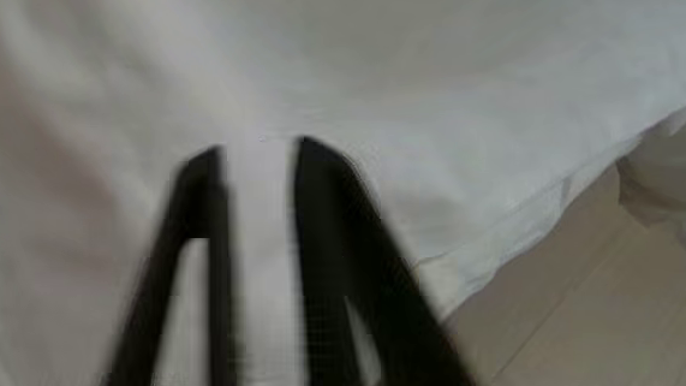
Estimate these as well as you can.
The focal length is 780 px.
Range to pixel (616, 301)? [metres]
I'd say 1.090 m.

which is nearer, pixel (88, 257) or pixel (285, 128)
Pixel (88, 257) is in front.

Which is farther away in this picture, pixel (399, 82) or pixel (654, 36)?
The more distant is pixel (654, 36).

